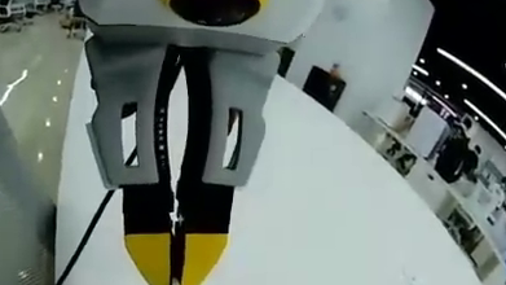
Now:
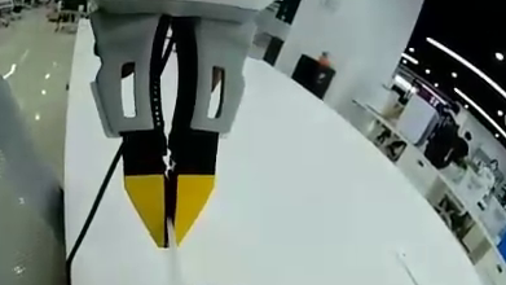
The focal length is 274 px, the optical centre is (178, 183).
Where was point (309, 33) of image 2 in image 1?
[320, 43]
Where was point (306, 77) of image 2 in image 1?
[317, 89]
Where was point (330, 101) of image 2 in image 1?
[341, 113]
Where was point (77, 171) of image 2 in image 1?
[71, 192]
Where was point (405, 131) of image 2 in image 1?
[416, 144]
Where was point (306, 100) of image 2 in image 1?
[316, 113]
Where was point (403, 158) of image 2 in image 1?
[413, 172]
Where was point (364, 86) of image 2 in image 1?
[374, 98]
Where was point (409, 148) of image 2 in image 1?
[419, 161]
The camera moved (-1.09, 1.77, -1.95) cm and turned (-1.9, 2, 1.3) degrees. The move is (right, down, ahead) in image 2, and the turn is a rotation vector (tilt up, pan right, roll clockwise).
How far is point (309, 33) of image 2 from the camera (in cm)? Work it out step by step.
In image 1: (320, 43)
Lens distortion: too large to triangulate
Depth by eye ≈ 215.6 cm
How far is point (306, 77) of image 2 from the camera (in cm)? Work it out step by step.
In image 1: (317, 89)
Lens distortion: too large to triangulate
Depth by eye ≈ 221.6 cm
